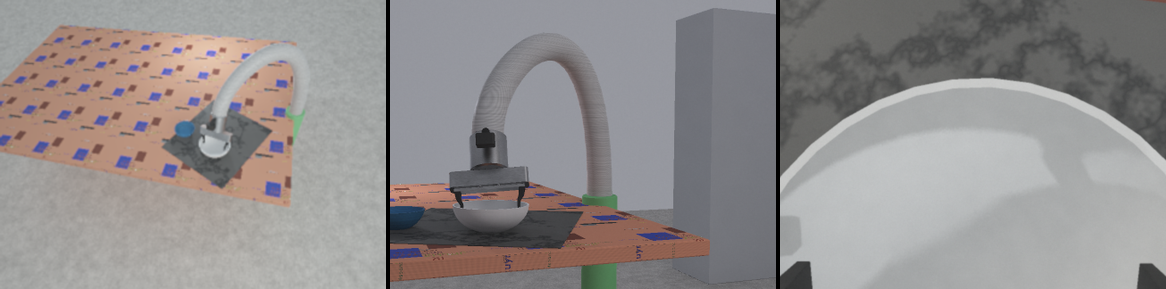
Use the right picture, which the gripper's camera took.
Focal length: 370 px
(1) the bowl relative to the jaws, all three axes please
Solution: 0.1 cm right / 0.1 cm up / 3.4 cm forward
